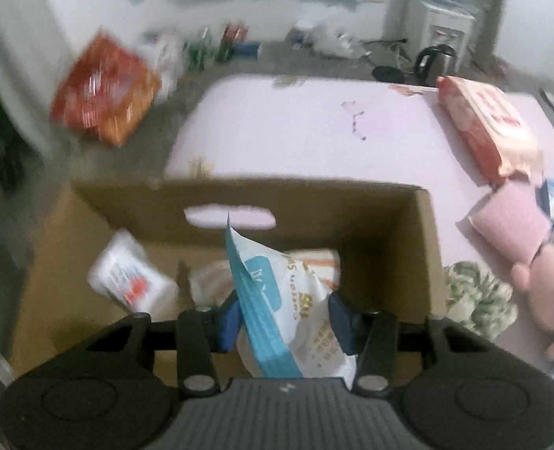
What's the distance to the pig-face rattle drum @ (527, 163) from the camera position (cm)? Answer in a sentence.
I can't find the pig-face rattle drum in this picture.
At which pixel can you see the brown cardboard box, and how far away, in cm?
(421, 243), 16.6 cm
